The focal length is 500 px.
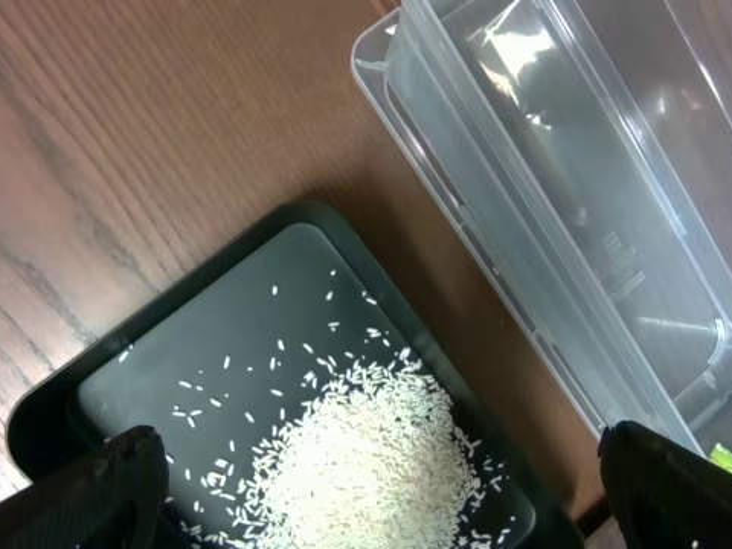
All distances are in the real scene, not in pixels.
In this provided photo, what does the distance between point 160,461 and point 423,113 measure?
0.233 m

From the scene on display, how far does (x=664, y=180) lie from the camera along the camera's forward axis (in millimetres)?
320

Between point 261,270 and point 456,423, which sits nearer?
point 261,270

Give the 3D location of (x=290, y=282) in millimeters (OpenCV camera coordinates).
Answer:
(-42, 5, 279)

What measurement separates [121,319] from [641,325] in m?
0.316

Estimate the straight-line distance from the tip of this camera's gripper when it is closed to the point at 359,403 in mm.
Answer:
199

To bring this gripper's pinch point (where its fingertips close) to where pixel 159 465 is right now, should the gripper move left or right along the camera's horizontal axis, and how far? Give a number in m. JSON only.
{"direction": "left", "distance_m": 0.042}

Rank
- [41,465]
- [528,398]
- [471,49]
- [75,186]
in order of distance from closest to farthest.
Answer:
[41,465]
[75,186]
[471,49]
[528,398]

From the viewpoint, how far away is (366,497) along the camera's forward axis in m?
0.293

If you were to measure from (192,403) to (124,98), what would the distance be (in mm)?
166

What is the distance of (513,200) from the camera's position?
8.46 inches

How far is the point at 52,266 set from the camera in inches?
10.22

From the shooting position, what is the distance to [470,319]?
30.1 cm

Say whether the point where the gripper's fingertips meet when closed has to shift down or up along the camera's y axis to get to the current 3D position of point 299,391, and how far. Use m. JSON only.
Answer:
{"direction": "down", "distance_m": 0.032}

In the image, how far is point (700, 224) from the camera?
326 mm

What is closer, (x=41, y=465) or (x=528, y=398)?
(x=41, y=465)

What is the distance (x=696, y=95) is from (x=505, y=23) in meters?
0.144

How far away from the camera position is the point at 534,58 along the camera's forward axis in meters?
0.297

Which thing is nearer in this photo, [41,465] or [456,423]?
[41,465]

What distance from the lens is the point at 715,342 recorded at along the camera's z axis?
13.10 inches

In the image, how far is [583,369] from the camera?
1.007 feet

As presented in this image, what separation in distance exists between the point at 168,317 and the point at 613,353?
0.223m

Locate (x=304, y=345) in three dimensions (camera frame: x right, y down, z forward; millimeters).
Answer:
(-35, 40, 282)

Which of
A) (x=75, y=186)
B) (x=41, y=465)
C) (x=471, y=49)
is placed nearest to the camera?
(x=41, y=465)

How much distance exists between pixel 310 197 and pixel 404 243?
0.061 metres

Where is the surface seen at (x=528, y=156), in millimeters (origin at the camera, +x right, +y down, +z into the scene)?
(99, -72, 299)

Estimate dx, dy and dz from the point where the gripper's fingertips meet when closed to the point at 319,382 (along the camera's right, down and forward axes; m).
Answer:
(-0.028, 0.028, 0.190)
